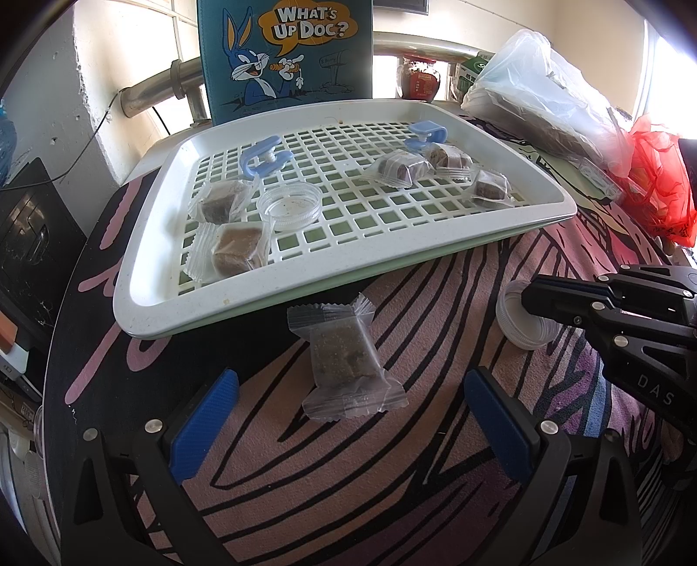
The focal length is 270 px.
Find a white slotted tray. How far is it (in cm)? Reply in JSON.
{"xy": [344, 138], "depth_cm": 24.1}
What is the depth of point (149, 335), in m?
0.09
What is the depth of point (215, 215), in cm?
15.1
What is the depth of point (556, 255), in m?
0.16
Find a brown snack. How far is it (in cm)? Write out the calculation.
Pixel: (342, 350)
Endpoints: (335, 320), (350, 383)
Apparent size = sqrt((350 - 335)^2 + (383 - 320)^2) = 65 px
Actual size ≈ 2.6 cm
Depth = focal length * actual size / apparent size = 270 * 2.6 / 65 = 10.8 cm
